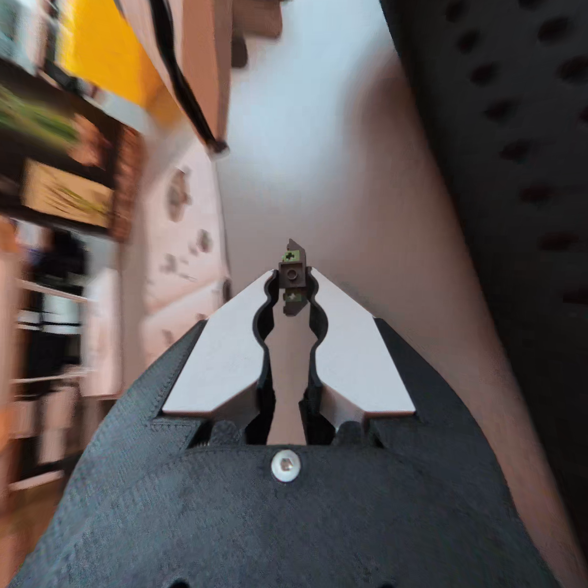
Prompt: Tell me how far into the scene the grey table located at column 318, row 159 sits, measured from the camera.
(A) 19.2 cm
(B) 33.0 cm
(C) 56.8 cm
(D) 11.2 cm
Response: A

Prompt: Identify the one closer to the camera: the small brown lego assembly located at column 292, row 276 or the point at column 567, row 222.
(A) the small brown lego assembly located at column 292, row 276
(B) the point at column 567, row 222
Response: B

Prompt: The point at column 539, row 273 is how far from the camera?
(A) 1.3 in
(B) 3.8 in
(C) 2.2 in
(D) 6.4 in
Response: B

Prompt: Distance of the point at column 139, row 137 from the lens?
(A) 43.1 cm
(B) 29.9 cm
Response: A

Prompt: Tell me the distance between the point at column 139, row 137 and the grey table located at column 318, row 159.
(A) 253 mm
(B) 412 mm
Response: B

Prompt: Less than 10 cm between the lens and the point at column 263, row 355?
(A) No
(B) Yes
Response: B

